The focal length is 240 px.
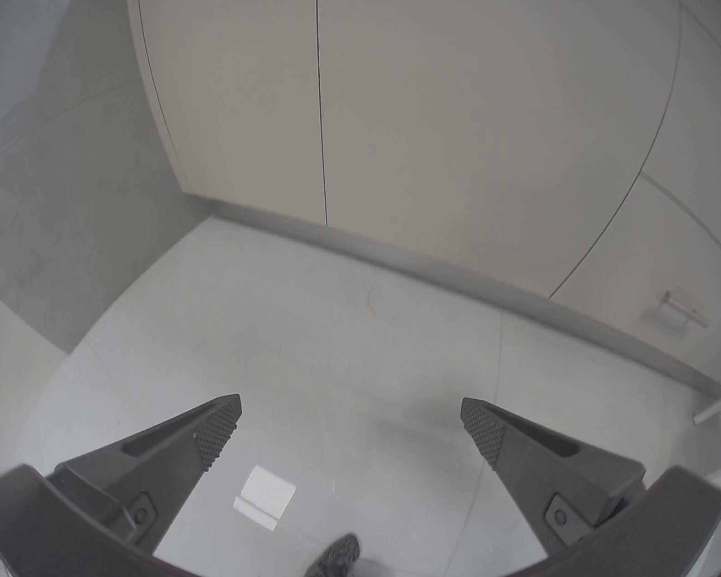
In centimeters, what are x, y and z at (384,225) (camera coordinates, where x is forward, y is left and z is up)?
(34.5, -3.6, 9.4)

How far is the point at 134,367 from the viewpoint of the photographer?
302 millimetres

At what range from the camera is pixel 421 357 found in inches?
14.56

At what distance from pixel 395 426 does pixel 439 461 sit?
0.080 meters

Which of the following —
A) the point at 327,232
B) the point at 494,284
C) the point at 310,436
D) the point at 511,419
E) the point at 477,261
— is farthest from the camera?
the point at 327,232

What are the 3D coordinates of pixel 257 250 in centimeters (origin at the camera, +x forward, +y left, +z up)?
(50.6, 23.6, 8.6)

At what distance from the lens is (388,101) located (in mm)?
215

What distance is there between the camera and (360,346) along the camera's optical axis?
0.377 metres

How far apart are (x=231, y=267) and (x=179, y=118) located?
1.068 feet

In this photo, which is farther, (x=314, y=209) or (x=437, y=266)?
(x=437, y=266)

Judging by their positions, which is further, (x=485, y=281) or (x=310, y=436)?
(x=485, y=281)

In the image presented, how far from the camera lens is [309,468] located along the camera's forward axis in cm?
25.6

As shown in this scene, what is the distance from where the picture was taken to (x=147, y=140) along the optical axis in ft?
1.083

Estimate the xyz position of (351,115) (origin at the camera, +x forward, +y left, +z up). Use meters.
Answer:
(0.241, 0.008, 0.205)

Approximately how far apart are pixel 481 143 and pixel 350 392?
357 millimetres

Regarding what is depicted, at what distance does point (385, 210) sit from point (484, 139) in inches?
6.22

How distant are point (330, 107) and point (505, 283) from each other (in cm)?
34.4

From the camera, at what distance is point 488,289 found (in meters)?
0.434

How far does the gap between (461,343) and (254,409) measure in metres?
0.347

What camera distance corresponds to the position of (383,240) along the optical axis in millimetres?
367

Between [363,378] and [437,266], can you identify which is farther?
[437,266]

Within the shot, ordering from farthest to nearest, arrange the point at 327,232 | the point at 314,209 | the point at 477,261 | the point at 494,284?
the point at 327,232
the point at 494,284
the point at 314,209
the point at 477,261

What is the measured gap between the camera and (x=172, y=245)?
50.6 cm
